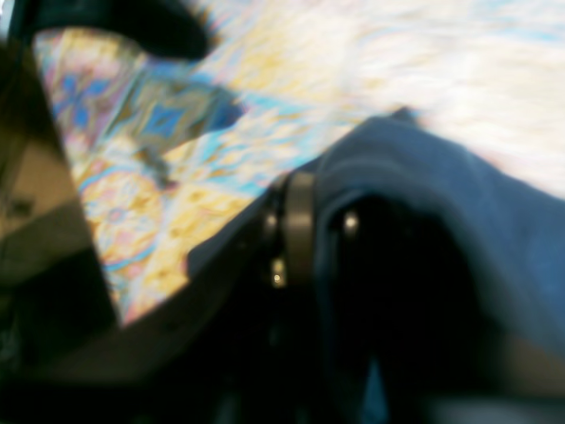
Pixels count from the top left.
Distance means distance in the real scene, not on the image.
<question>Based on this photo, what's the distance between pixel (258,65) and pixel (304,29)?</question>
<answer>Approx. 5cm</answer>
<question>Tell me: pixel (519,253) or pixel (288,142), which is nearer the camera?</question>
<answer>Pixel (519,253)</answer>
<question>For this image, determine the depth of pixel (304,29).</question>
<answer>Approx. 25cm</answer>
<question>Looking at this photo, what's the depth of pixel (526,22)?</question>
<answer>Approx. 21cm</answer>
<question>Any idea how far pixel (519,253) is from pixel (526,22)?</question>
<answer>Approx. 17cm</answer>
